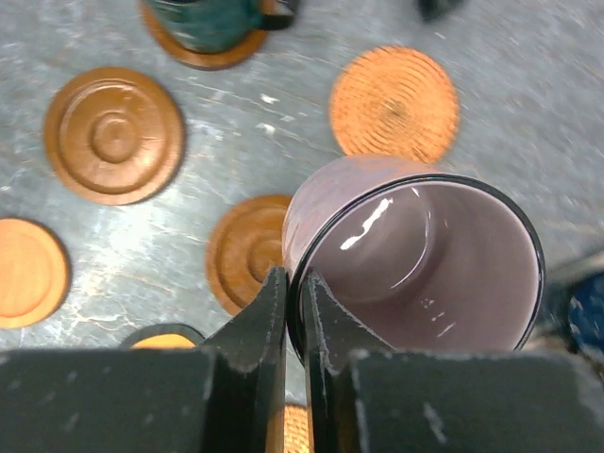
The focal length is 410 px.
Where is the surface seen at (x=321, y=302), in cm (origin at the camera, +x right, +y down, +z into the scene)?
(0.5, 2.0, 10.5)

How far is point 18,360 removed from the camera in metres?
0.034

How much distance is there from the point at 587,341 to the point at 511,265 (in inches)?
10.14

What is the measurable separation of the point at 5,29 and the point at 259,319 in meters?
0.372

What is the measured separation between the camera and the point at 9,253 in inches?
12.81

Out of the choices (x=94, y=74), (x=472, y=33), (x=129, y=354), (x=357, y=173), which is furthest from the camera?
(x=472, y=33)

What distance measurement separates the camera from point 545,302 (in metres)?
0.355

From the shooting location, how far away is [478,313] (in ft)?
0.519

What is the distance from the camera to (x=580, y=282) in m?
0.354

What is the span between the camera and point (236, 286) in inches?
13.14

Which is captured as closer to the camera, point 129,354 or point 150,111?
point 129,354

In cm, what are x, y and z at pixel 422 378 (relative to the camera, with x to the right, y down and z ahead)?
(1.0, 1.2, 3.3)

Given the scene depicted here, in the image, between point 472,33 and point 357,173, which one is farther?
point 472,33

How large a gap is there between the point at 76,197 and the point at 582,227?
43.3 cm

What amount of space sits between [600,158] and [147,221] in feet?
1.290

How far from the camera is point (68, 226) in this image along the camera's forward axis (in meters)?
0.333

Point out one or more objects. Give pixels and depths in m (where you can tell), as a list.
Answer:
- grooved wooden coaster (245,247): 0.333 m
- glass cup (430,256)
- woven coaster (394,102): 0.338 m

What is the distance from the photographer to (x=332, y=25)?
0.338m
